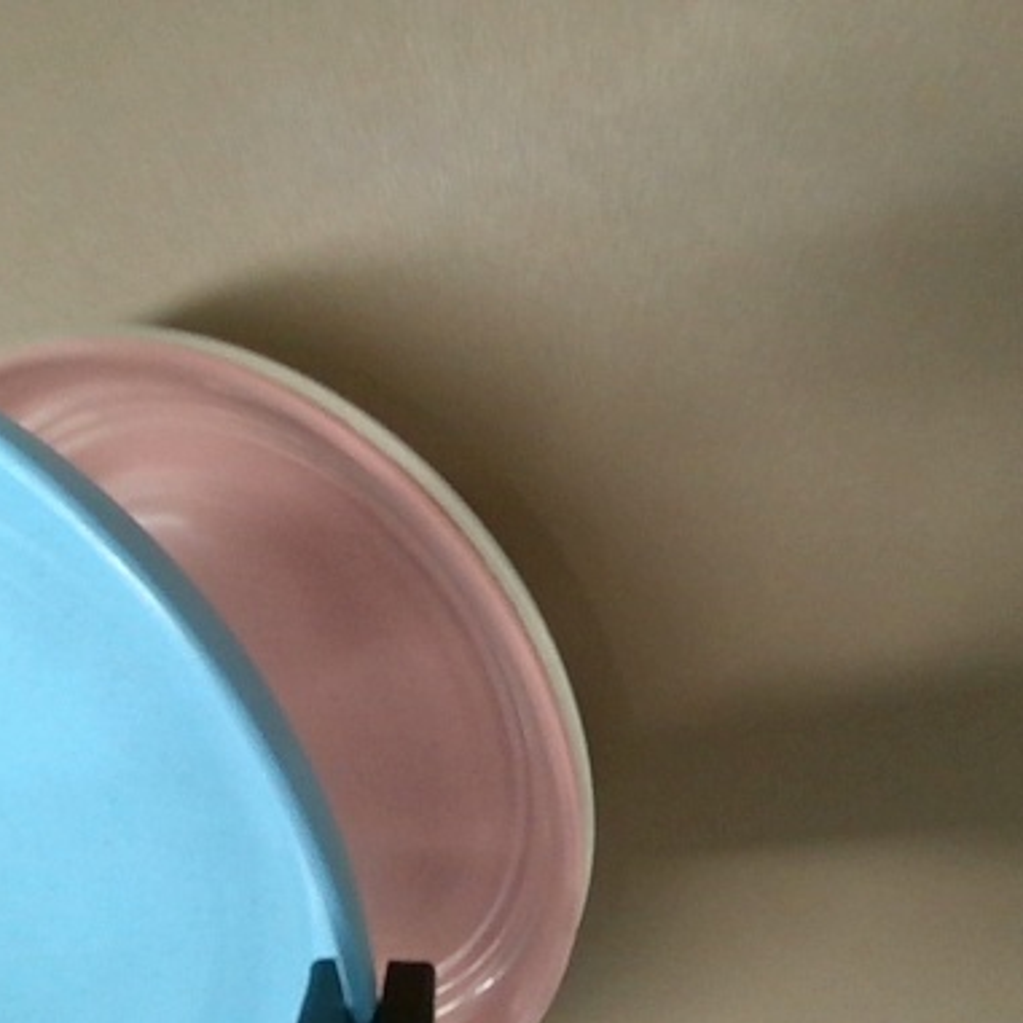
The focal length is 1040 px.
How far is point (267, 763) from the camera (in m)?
0.135
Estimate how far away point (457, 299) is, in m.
0.202
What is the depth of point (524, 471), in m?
0.211
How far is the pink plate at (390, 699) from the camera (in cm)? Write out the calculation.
Actual size ≈ 15.5 cm
Edge pixels: (136, 334), (573, 946)
Size in pixels = sqrt((573 - 136)^2 + (946 - 334)^2) = 752 px
Distance from the camera = focal length * actual size / size in pixels = 1040 * 15.5 / 752 = 21.4 cm
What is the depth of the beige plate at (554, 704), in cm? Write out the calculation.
Actual size ≈ 15.5 cm
Edge pixels: (137, 334), (573, 946)
Size in pixels = sqrt((573 - 137)^2 + (946 - 334)^2) = 751 px
Distance from the camera = focal length * actual size / size in pixels = 1040 * 15.5 / 751 = 21.5 cm
